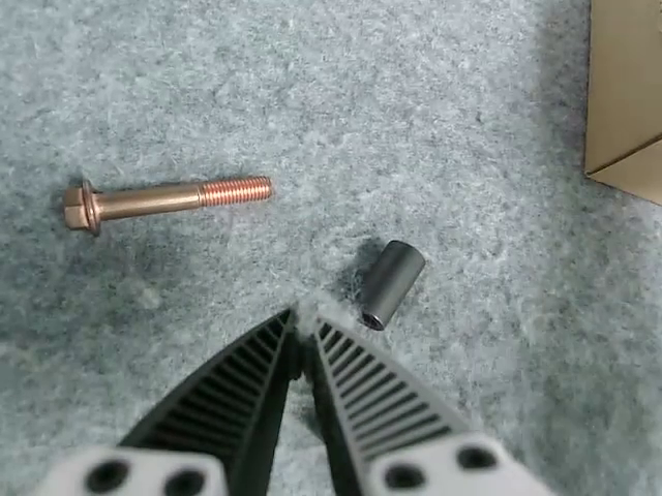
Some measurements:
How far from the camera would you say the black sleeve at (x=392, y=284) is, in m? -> 0.18
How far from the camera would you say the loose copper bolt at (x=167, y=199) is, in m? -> 0.17
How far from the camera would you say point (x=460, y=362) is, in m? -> 0.19
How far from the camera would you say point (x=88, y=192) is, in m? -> 0.17
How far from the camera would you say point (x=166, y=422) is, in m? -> 0.08
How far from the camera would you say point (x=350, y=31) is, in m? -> 0.23
